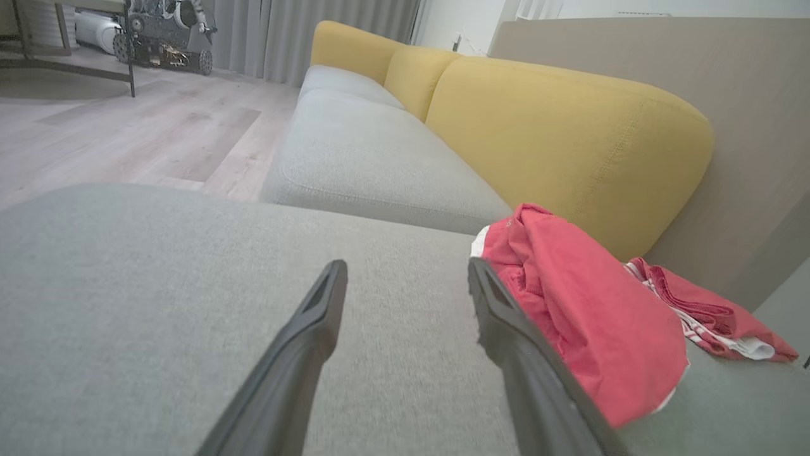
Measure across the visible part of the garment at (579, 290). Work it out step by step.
Real size ≈ 19.8 cm
Edge pixels: (515, 211), (668, 399)
Size in the image = √((668 - 515)² + (399 - 211)²) = 242 px
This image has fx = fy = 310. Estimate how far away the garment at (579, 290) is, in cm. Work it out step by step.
Depth = focal length · real size / size in the image = 310 · 19.8 / 242 = 25.4 cm
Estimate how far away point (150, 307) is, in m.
0.211
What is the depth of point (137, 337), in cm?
19.1
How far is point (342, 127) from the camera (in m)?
0.829
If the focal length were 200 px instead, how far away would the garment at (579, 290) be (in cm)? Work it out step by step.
Depth = focal length · real size / size in the image = 200 · 19.8 / 242 = 16.4 cm
